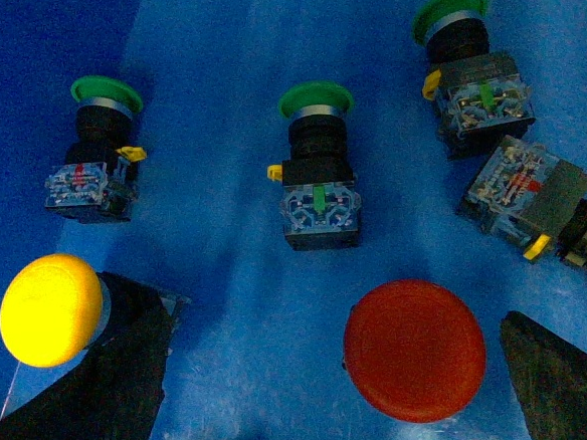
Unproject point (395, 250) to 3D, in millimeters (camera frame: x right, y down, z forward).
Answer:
(48, 15, 190)

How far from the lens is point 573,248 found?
0.513 ft

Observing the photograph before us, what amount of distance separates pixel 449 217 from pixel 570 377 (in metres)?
0.120

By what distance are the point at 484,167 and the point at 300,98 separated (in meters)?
0.090

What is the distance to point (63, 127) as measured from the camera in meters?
0.223

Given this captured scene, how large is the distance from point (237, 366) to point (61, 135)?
158 millimetres

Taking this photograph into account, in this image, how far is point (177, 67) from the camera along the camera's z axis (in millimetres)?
255

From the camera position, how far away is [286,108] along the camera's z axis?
0.665ft

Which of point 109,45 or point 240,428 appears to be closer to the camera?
point 240,428

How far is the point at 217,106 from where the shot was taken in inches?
9.43

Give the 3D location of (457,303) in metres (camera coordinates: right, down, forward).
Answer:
(0.046, 0.023, 0.110)

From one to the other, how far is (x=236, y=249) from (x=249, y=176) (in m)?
0.042

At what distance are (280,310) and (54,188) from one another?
0.129 m

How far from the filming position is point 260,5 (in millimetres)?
260

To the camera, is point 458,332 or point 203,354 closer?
point 458,332

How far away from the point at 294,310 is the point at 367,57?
14.9cm

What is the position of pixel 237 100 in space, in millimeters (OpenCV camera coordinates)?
(-33, -70, 239)

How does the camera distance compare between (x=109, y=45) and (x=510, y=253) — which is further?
(x=109, y=45)

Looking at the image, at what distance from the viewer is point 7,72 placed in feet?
0.625

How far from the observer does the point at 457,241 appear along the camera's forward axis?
18.6 cm

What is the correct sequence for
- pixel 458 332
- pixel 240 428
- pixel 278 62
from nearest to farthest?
1. pixel 458 332
2. pixel 240 428
3. pixel 278 62

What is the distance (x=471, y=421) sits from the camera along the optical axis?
0.520ft

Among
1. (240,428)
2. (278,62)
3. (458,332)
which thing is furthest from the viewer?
(278,62)
